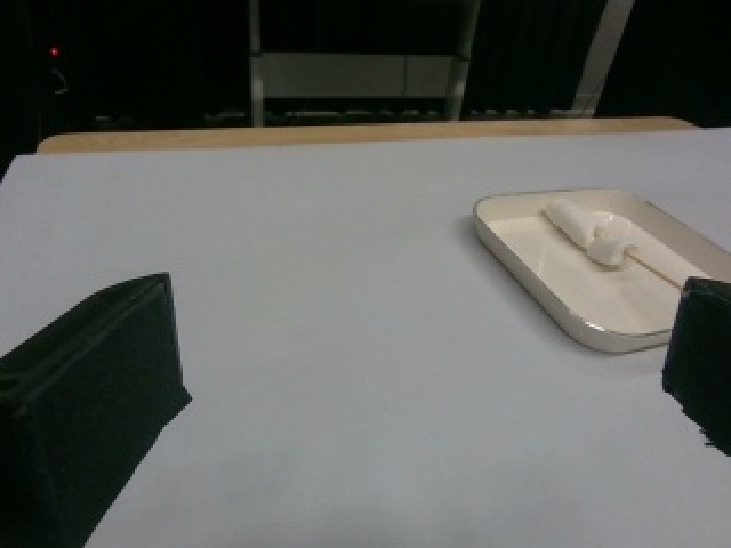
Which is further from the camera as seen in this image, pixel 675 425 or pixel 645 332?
pixel 645 332

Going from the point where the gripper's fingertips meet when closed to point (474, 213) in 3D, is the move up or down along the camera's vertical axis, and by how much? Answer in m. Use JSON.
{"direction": "up", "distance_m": 0.049}

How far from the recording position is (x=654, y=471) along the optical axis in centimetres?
20.4

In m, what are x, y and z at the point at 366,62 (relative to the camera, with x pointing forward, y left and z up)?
(1.738, -0.004, 0.742)

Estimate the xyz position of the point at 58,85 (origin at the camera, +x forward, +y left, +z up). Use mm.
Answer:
(1497, 923, 566)

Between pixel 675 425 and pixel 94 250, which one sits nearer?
pixel 675 425

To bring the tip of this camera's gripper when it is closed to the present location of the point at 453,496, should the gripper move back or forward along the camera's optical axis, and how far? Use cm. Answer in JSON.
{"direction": "forward", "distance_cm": 7.5}

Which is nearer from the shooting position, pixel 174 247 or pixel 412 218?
pixel 174 247

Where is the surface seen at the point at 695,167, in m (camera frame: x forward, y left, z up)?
(0.495, -0.336, 0.108)

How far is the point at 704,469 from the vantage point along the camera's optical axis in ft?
0.678

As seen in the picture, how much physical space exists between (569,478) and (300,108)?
1.797 m

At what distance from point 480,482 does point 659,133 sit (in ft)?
1.773

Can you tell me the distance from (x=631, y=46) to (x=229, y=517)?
65.86 inches

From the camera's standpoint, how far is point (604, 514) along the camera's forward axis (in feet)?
0.613

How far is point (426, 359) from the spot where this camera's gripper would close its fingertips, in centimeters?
13.9

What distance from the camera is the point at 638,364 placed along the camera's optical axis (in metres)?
0.256

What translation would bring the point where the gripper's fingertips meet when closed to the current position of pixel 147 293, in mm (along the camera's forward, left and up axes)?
(-35, 46, 5)

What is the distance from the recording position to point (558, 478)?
19.8 cm

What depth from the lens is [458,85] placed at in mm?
1826

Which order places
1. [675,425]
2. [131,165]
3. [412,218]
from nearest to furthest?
[675,425] < [412,218] < [131,165]

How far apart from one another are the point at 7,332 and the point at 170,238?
0.333 feet

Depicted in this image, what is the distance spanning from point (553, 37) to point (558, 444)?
241.9 centimetres

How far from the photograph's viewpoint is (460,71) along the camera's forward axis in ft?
5.902

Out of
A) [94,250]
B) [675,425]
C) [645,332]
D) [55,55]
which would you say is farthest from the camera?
[55,55]

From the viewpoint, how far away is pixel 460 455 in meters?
0.203

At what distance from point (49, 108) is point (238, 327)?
1407mm

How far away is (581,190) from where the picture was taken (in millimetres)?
379
